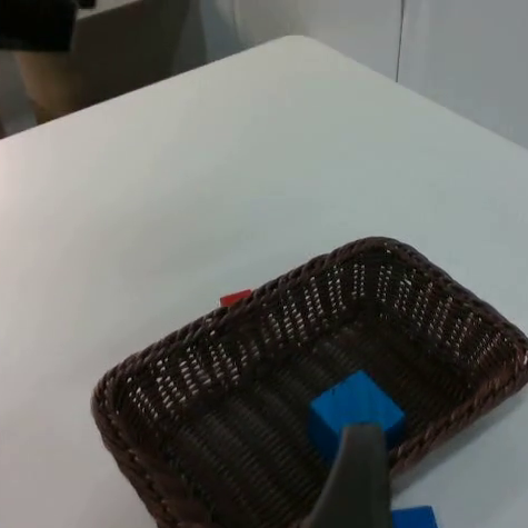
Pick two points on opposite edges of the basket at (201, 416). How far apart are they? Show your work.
Real span: about 29.3 cm
Edge pixels: (134, 486), (476, 297)
Span in the image = sqrt((476 - 134)^2 + (486 - 297)^2) = 391 px
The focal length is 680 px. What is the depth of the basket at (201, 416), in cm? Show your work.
Distance from the camera = focal length * real span / span in the image = 680 * 29.3 / 391 = 51.0 cm
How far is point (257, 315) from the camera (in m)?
0.55
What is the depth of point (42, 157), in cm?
80.8
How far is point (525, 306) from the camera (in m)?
0.64
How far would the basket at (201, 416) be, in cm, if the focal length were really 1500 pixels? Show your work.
Distance from the camera = focal length * real span / span in the image = 1500 * 29.3 / 391 = 112.4 cm
